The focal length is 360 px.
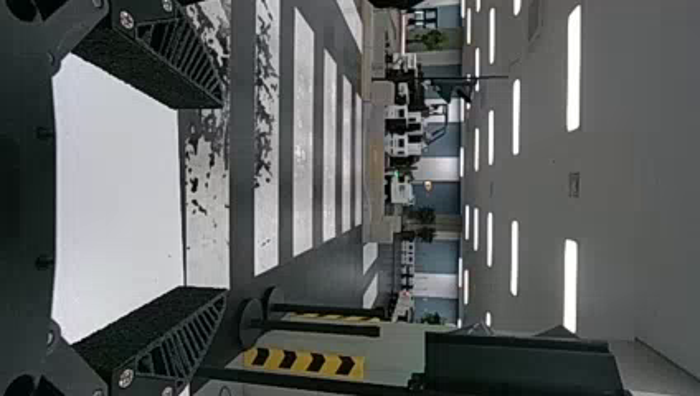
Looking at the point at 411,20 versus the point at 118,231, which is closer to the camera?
the point at 118,231

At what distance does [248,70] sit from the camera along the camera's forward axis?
2364 mm

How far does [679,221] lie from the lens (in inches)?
85.68

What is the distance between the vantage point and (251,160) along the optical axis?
2431mm

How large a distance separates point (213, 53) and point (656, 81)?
2.870 meters

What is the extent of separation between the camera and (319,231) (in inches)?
156.10

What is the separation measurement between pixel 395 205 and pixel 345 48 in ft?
17.704

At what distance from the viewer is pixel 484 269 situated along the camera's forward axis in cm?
877.7

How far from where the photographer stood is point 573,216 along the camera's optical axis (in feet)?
12.164

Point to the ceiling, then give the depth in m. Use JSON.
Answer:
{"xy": [626, 165], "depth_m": 2.753}

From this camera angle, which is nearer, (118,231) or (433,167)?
(118,231)

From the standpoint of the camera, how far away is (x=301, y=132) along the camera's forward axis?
11.084 ft

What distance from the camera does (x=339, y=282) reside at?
4.916 meters

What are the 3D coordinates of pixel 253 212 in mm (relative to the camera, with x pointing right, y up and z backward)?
(-700, -107, -2456)

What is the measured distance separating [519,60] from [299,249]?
16.161 feet

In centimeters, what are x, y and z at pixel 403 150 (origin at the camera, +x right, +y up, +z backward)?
(123.1, 117.0, -922.4)

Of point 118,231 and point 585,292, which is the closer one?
point 118,231

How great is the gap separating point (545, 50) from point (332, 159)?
3129mm
